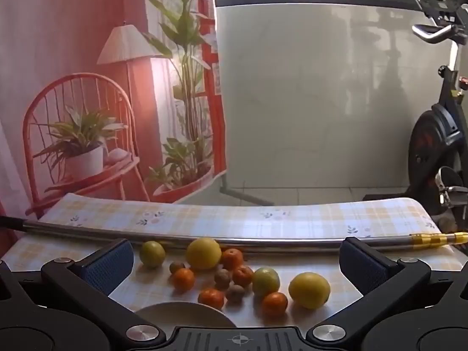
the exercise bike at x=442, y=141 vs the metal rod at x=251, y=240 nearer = The metal rod.
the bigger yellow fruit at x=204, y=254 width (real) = 0.062 m.
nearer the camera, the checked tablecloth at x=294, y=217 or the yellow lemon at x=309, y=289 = The yellow lemon.
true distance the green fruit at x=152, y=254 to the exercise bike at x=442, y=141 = 1.138 m.
